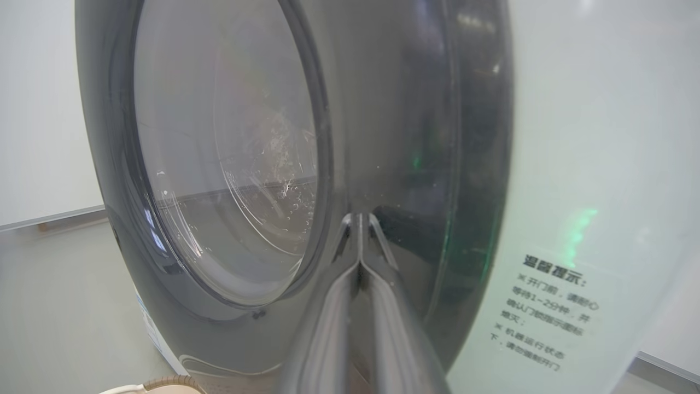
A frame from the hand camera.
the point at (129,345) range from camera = 617 millimetres
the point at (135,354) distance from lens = 597 millimetres
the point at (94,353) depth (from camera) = 583 millimetres
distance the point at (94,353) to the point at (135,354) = 89 millimetres
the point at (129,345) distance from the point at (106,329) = 100 millimetres
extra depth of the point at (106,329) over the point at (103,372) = 107 millimetres
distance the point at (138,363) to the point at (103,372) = 64 millimetres
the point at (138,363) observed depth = 577 millimetres
